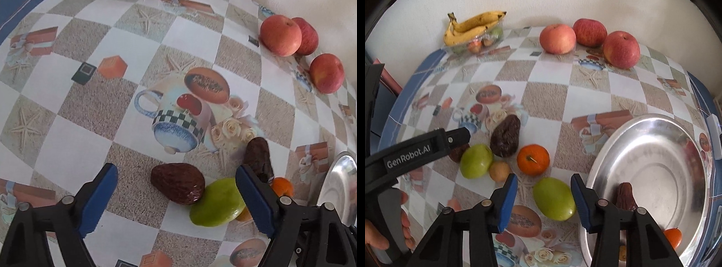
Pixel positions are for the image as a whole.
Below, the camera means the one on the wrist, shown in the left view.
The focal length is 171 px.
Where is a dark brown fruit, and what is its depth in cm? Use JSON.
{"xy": [178, 183], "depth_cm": 12.5}
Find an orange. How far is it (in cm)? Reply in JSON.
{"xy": [281, 185], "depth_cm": 14.3}
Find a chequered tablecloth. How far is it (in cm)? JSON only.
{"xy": [106, 95], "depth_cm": 16.0}
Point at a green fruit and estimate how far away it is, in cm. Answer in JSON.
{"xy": [218, 203], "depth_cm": 12.1}
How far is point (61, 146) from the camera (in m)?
0.14
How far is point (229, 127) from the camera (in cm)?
17.9
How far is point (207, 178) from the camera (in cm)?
15.7
